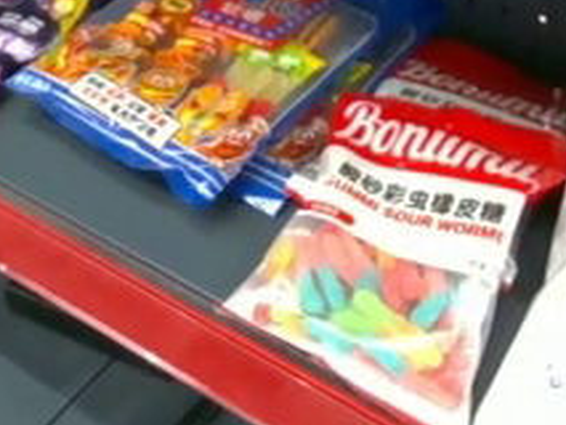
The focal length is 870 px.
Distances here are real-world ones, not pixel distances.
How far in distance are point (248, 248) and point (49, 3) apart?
9.95 inches

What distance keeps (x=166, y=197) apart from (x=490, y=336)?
0.184m

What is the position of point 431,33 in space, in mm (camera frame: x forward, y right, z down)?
(612, 101, -122)

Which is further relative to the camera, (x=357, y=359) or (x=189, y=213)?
(x=189, y=213)

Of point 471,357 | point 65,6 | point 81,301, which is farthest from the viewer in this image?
point 65,6

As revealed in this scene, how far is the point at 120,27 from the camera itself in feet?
1.785

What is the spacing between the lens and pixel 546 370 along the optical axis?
39.9 centimetres

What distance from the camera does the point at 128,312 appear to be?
0.459m

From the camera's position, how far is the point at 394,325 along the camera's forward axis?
412mm

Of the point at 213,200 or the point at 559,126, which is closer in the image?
the point at 213,200

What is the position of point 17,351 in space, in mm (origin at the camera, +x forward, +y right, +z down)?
(889, -273, 145)

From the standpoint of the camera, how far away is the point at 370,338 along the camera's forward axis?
409 mm

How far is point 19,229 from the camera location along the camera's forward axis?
0.480m

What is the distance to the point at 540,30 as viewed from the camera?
58.7 cm

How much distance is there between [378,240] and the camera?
1.423 feet

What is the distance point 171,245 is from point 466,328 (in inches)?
6.09

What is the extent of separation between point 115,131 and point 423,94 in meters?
0.186

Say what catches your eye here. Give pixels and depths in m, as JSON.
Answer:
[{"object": "flat candy bags", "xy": [211, 62], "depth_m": 0.521}]
